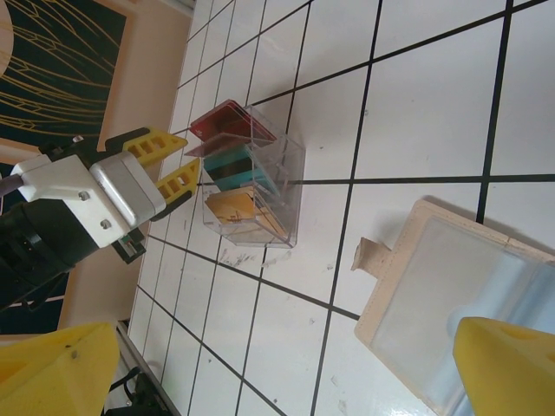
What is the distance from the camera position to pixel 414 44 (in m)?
0.25

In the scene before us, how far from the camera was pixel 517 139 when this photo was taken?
182mm

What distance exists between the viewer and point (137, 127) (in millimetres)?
711

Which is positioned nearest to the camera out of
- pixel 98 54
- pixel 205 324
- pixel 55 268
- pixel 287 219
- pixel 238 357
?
pixel 55 268

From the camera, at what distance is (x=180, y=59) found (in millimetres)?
709

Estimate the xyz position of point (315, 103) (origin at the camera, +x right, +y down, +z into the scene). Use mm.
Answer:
(36, -103, 325)

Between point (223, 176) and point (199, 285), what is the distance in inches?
7.44

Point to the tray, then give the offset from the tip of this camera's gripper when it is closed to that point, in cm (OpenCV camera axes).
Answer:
[282,186], offset (0.3, -5.8, 22.9)

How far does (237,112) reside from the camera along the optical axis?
297 millimetres

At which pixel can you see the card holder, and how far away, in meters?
(451,303), 0.188 meters

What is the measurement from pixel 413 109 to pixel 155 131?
0.648 ft

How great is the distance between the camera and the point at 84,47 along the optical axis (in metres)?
0.66

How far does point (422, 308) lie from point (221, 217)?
0.21 metres

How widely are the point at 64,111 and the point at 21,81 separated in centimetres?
7.8

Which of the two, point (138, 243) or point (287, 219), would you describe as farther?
point (287, 219)

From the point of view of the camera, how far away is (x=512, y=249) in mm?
174

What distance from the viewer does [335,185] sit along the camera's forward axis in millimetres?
285

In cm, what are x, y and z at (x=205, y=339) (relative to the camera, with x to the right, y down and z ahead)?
(-8.6, 15.4, 41.2)

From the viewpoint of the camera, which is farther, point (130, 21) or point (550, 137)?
point (130, 21)
